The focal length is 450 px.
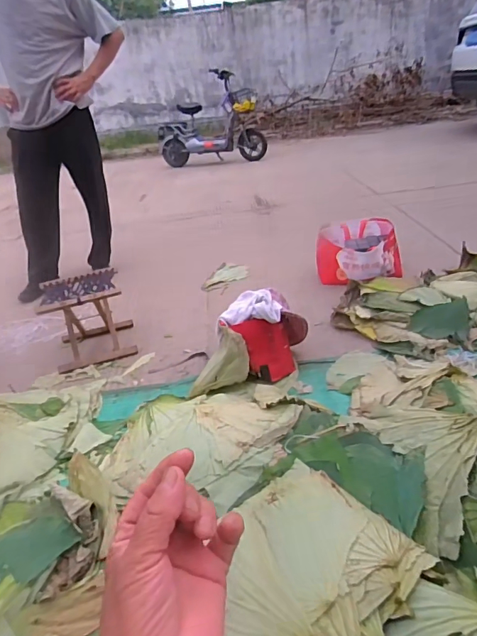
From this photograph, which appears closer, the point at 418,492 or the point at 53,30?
the point at 418,492

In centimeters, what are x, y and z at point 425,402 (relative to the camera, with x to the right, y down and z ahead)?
(50.4, 22.8, 120.0)

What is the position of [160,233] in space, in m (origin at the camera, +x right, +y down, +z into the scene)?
(-0.448, -0.487, 2.596)

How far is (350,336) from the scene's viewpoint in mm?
1748

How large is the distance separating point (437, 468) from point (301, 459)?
0.310m

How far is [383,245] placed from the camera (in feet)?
6.640

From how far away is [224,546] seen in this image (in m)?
0.300

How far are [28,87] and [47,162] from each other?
1.219 feet

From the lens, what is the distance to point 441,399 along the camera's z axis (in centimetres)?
118.4

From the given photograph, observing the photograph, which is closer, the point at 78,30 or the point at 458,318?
the point at 458,318

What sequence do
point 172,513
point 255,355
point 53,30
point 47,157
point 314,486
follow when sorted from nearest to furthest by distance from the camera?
point 172,513 → point 314,486 → point 255,355 → point 53,30 → point 47,157

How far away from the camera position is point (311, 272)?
2.220m

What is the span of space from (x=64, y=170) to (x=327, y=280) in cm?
143.9

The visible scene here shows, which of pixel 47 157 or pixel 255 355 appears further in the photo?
pixel 47 157

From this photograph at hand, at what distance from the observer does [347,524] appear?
0.855 meters

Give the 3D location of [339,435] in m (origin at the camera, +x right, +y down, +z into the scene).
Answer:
(0.257, 0.298, 1.135)

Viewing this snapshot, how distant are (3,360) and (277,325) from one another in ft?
3.925

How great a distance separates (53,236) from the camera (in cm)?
239.8

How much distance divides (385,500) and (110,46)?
2101mm

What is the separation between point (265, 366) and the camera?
1539mm

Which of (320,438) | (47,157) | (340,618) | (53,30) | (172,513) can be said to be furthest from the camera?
(47,157)

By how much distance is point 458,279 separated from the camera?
1837 millimetres

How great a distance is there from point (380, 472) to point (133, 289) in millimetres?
1584
